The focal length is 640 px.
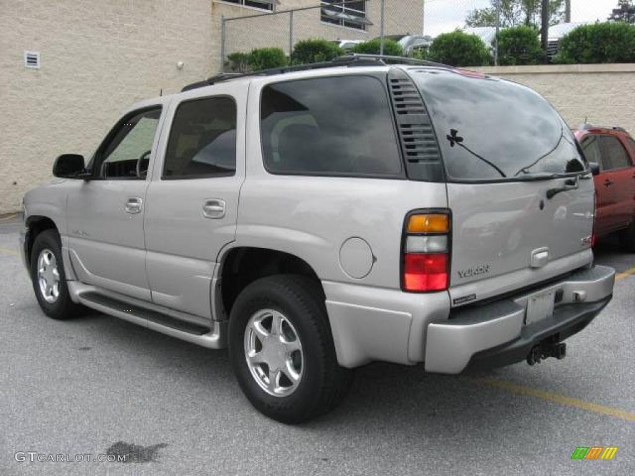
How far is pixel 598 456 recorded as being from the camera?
10.6 feet

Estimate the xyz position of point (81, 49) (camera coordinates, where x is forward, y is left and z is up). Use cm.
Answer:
(1460, 541, 433)

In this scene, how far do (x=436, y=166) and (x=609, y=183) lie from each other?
19.0ft

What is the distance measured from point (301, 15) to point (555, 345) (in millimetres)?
17218

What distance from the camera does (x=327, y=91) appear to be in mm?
3469

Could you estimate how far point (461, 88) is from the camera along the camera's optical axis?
11.2 ft

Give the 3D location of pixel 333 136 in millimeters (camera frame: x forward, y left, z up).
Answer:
(3375, -84, 538)

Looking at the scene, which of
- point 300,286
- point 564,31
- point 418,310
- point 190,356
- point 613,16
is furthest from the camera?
point 613,16

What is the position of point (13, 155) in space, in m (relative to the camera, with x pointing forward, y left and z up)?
(14.01, 6.70, 1.82)

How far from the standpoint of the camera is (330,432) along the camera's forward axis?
137 inches

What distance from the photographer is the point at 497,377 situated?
14.2 ft

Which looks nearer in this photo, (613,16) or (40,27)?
(40,27)

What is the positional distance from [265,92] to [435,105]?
1.10 meters

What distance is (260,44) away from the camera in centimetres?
1798

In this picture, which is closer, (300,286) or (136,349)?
(300,286)

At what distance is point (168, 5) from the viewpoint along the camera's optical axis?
52.6ft

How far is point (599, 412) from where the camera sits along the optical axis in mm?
3742

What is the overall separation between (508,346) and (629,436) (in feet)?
3.31

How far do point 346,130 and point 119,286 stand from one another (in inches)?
91.3

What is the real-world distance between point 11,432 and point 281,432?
148 centimetres

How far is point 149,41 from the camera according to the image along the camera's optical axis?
15781 mm

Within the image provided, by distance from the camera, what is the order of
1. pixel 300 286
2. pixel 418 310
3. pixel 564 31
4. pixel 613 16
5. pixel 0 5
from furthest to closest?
pixel 613 16
pixel 564 31
pixel 0 5
pixel 300 286
pixel 418 310

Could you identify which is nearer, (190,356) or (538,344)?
(538,344)
